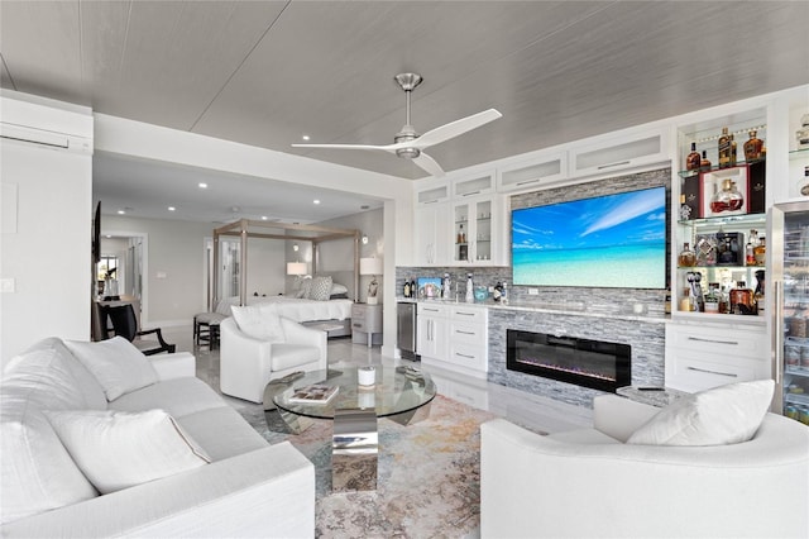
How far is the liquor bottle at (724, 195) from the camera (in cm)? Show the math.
Edge pixels: (726, 178), (726, 212)
Real size ≈ 26.8 cm
Size in the image = 212 - 178 = 34 px
Focal length ≈ 400 px
Depth = focal length · real size / size in the image = 400 · 26.8 / 34 = 315.3 cm
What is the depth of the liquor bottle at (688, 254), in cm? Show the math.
Edge pixels: (686, 242), (686, 267)
Real size ≈ 21.2 cm
Size in the image = 267 - 242 = 25 px
Depth = focal length · real size / size in the image = 400 · 21.2 / 25 = 339.2 cm
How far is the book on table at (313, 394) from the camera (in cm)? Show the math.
Edge pixels: (291, 393), (337, 393)
Real size ≈ 29.5 cm
Size in the image = 337 - 291 = 46 px
Depth = focal length · real size / size in the image = 400 · 29.5 / 46 = 256.5 cm
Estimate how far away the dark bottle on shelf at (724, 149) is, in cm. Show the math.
Edge pixels: (724, 127), (724, 167)
Real size ≈ 32.7 cm
Size in the image = 167 - 127 = 40 px
Depth = focal length · real size / size in the image = 400 · 32.7 / 40 = 327.0 cm
